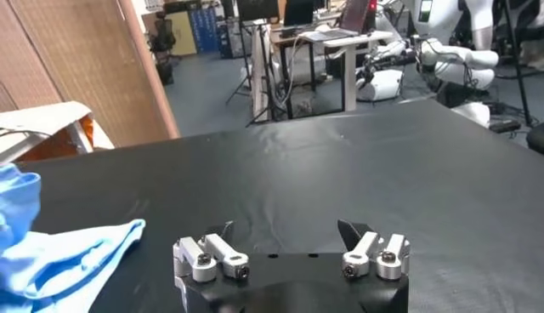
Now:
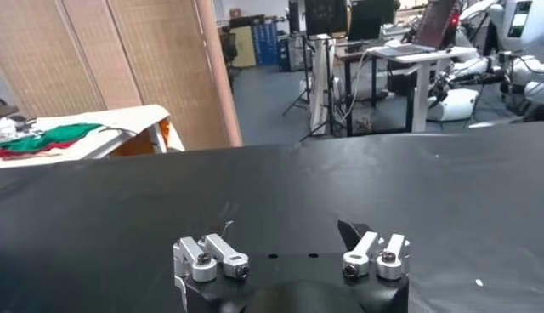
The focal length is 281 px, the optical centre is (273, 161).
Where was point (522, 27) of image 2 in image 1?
[428, 13]
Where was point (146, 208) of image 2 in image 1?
[47, 216]
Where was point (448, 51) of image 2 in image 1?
[369, 35]
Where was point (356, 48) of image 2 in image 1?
[290, 34]
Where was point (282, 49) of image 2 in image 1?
[222, 36]
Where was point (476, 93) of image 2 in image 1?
[401, 73]
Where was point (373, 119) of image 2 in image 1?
[313, 102]
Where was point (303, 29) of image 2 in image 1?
[236, 14]
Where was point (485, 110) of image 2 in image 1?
[410, 88]
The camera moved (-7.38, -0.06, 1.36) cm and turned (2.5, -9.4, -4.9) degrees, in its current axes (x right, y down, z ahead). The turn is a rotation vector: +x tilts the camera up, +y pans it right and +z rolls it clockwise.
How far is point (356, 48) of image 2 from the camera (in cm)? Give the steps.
Match in image 1: (290, 34)
Lens distortion: small
With the camera's turn undone = (290, 34) rotated by (-2.5, 9.4, 4.9) degrees = (347, 49)
Shift in x = 347 − 356 = -9 px, too small to triangulate
Depth ≈ 220.4 cm
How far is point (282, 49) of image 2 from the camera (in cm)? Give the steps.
Match in image 1: (222, 36)
Lens distortion: small
With the camera's turn undone = (222, 36) rotated by (-2.5, 9.4, 4.9) degrees = (279, 50)
Shift in x = 279 − 282 = -3 px, too small to triangulate
Depth ≈ 605.2 cm
